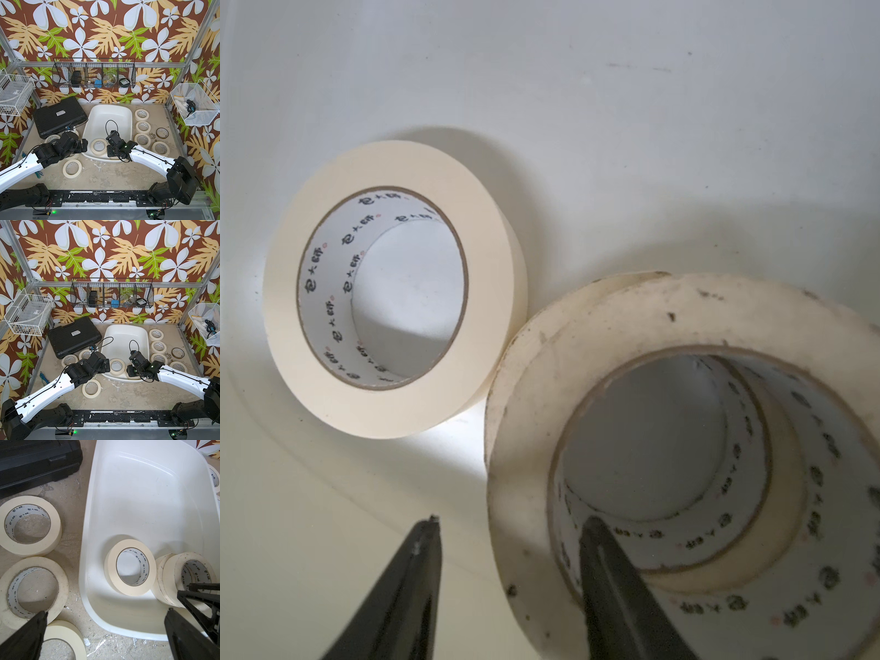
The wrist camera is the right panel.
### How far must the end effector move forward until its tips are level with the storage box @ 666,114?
around 12.8 centimetres

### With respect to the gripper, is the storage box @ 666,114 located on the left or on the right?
right

